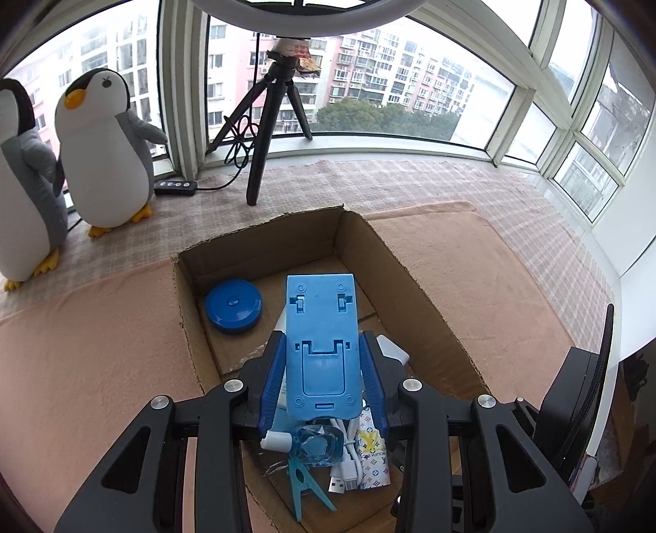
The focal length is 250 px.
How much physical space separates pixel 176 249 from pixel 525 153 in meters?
1.389

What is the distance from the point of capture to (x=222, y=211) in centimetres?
29.2

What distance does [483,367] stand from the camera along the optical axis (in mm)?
220

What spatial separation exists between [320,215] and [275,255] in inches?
2.14

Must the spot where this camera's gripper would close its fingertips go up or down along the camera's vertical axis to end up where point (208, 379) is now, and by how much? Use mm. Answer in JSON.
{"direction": "down", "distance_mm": 33}

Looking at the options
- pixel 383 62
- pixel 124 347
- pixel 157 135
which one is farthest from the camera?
pixel 383 62

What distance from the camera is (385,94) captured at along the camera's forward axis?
0.404 m

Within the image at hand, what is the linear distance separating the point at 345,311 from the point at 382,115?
0.486 m

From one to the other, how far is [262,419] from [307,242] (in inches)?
7.33

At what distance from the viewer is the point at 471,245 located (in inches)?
13.37

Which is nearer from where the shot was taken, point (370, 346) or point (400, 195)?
point (370, 346)

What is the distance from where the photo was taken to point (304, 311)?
12.4 cm

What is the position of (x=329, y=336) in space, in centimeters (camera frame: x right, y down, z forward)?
(0.3, 3.1, 11.8)

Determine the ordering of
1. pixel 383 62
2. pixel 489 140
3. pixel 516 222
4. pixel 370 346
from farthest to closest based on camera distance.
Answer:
pixel 489 140 → pixel 516 222 → pixel 383 62 → pixel 370 346

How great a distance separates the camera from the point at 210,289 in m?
0.211

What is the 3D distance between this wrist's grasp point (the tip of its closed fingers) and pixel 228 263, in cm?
11.6

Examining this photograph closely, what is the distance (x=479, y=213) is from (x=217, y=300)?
0.456 m

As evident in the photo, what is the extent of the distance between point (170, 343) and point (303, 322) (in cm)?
14.3

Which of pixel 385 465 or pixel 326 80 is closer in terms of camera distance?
pixel 385 465

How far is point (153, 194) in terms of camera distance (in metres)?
0.294

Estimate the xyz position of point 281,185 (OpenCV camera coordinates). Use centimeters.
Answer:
(-6.0, -12.3, 34.2)

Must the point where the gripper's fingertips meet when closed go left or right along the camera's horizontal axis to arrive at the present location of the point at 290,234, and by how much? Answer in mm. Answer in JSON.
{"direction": "left", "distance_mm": 29}

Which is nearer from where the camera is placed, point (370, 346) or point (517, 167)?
point (370, 346)

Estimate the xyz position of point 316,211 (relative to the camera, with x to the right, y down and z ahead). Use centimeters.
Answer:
(-0.6, -5.3, 21.6)

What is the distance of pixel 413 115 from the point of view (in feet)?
1.536

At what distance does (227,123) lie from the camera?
291 mm

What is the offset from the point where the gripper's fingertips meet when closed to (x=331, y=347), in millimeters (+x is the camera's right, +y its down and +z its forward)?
(4, 1, -15)
